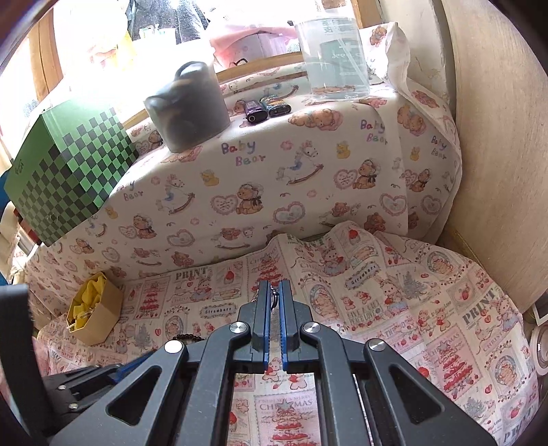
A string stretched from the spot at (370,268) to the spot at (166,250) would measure 24.6 cm.
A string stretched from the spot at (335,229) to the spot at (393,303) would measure 11.4 cm.
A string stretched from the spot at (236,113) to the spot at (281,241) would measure 17.4 cm.
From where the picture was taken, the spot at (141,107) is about 26.4 cm away.
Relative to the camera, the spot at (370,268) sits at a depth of 19.1 cm.
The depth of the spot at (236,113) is 23.8 cm.
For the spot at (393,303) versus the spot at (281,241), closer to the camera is the spot at (393,303).
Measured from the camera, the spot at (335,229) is 24.6 cm away.
